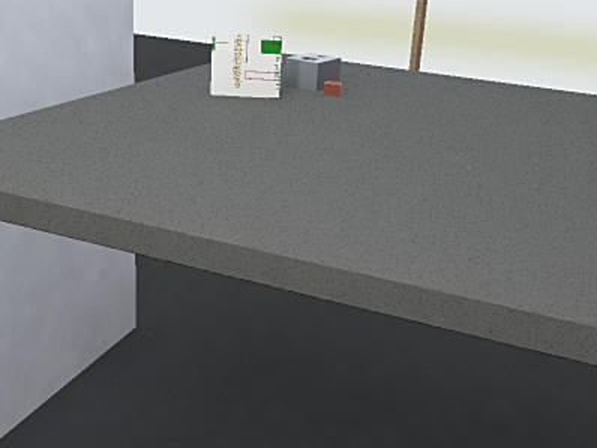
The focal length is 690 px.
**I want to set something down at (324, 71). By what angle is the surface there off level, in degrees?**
Roughly 89°

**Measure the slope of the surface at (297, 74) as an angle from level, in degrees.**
Roughly 90°

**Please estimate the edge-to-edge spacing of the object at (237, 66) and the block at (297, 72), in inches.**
Roughly 0.4 inches

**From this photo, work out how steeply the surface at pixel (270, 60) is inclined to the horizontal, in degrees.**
Roughly 90°

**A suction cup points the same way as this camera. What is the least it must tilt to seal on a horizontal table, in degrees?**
Roughly 67°

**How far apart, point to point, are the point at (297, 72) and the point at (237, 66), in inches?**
Roughly 4.7 inches

